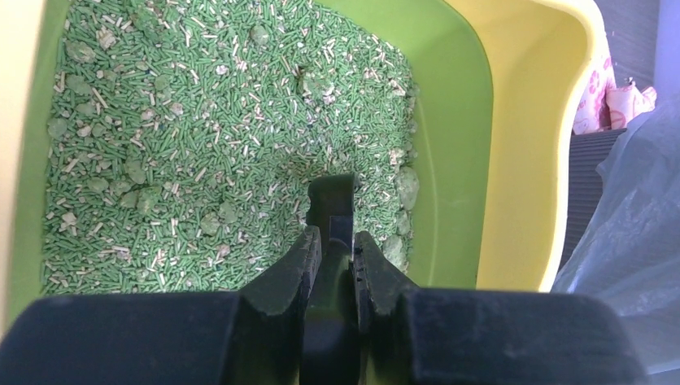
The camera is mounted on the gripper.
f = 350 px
Input: Pixel (555, 242) further away than pixel (269, 87)? Return a boolean.
Output: False
Input: Estimate depth: pixel (547, 24). Give it in cm.
Output: Approximately 18.0 centimeters.
Input: Find the distance between pixel (136, 264) and the camera. Give it in cm.
Output: Approximately 19.5 centimeters.
Input: Pixel (383, 179) vs pixel (559, 130), which is nearer the lens?
Output: Pixel (559, 130).
